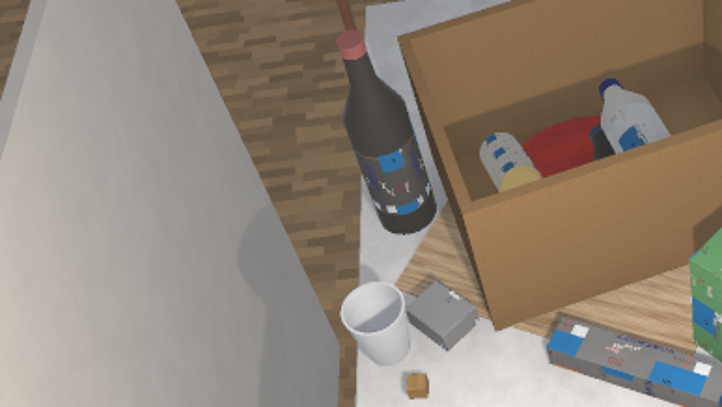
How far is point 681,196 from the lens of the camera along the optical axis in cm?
127.0

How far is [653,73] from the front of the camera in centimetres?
153.0

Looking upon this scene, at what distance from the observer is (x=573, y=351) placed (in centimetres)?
128.6

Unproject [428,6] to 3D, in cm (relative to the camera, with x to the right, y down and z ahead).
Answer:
(10.2, -29.8, 178.2)

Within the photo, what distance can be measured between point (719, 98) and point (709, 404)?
0.479m

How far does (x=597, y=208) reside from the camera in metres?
1.253

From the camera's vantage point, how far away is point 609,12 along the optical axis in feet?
4.716

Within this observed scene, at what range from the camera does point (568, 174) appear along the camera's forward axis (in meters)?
1.215

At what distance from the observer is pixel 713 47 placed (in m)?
1.470

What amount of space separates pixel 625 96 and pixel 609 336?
0.311m

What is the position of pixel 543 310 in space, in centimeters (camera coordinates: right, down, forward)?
(21.4, 12.6, 136.7)

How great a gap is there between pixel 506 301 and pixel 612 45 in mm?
379

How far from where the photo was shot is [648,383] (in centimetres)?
124.7
